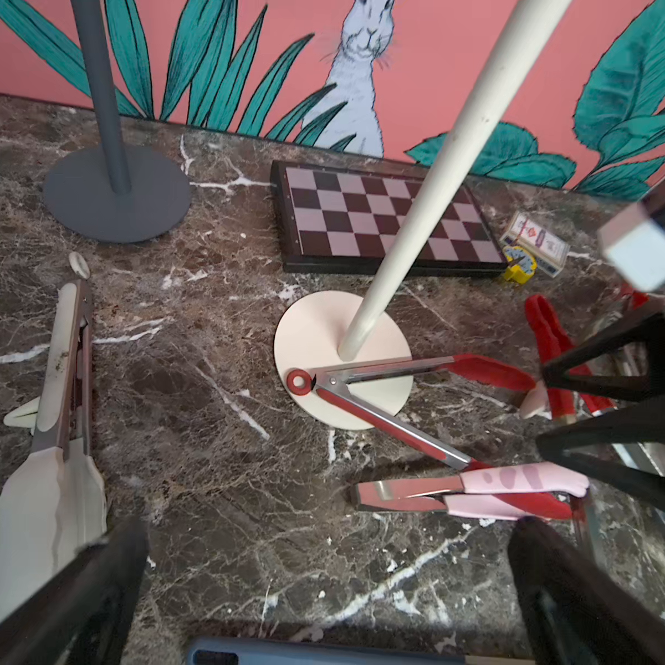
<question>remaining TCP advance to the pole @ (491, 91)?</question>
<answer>13.4 cm.</answer>
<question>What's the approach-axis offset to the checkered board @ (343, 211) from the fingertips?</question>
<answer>37.5 cm.</answer>
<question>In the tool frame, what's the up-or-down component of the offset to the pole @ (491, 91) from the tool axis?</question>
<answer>10.0 cm up.</answer>
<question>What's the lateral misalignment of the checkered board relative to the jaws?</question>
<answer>2.6 cm right.</answer>
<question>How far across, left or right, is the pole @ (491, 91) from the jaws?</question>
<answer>7.8 cm right.</answer>
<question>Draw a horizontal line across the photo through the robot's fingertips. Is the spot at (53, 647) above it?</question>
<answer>No.</answer>
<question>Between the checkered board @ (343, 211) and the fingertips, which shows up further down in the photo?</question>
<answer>The fingertips.</answer>
